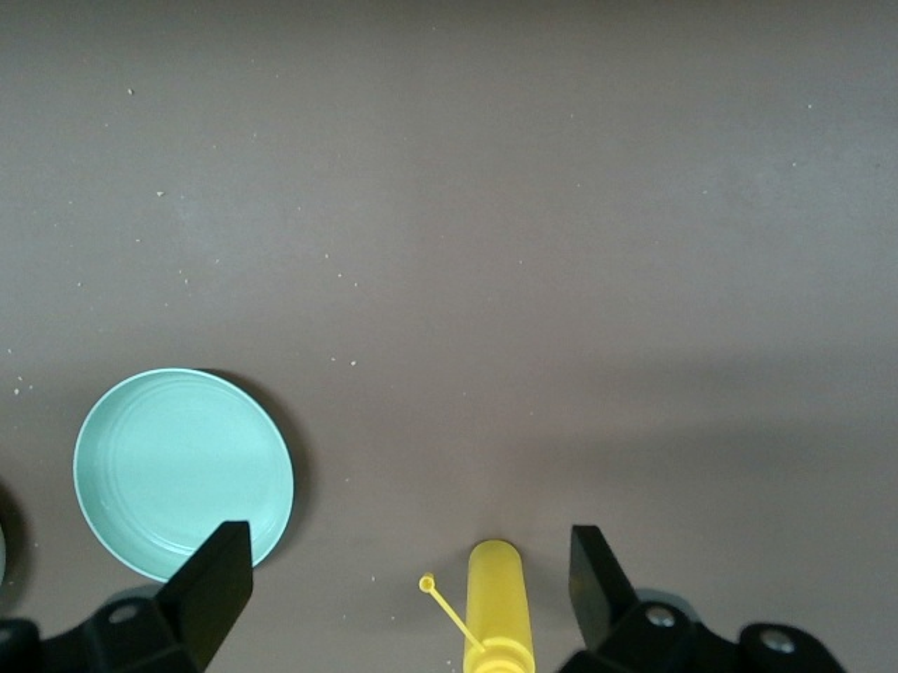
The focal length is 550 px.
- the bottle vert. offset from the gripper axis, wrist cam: Down: 160 millimetres
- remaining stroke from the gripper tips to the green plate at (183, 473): 324 millimetres
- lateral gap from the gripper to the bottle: Right: 46 millimetres
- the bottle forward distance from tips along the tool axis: 214 millimetres
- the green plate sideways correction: Left: 233 millimetres
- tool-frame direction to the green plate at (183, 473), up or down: Down
